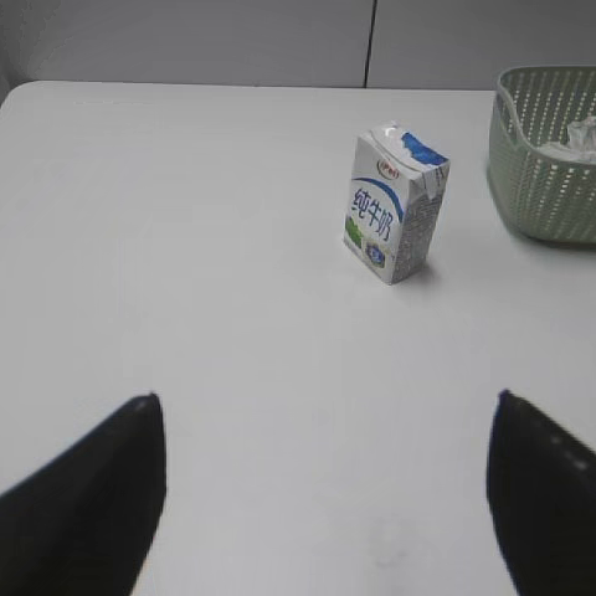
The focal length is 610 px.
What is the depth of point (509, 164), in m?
0.51
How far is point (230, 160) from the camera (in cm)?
59.9
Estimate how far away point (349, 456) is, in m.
0.38
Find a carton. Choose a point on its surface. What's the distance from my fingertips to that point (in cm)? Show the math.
Where the fingertips would meet: pixel (326, 444), depth: about 12.0 cm
Carton: pixel (397, 206), depth: about 43.5 cm
Ahead = object depth - fingertip depth = 43.5 - 12.0 = 31.5 cm
Right of the fingertips: about 5.7 cm
Down from the fingertips: about -8.5 cm
Straight-line distance = sqrt(ahead^2 + right^2 + down^2) = sqrt(31.5^2 + 5.7^2 + (-8.5)^2) = 33.1 cm
